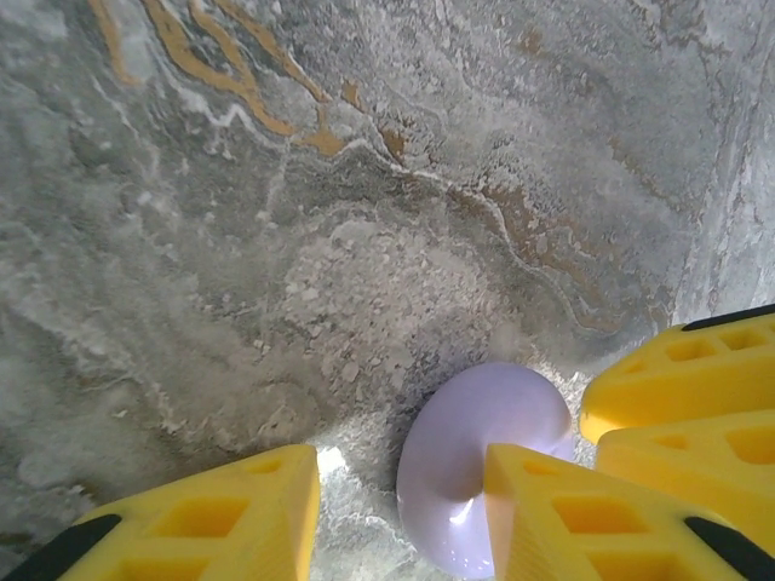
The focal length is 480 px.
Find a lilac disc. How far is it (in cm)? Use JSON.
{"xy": [493, 402], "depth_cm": 10.5}
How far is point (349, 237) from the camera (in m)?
0.094
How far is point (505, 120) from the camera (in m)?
0.115
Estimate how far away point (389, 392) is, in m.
0.107
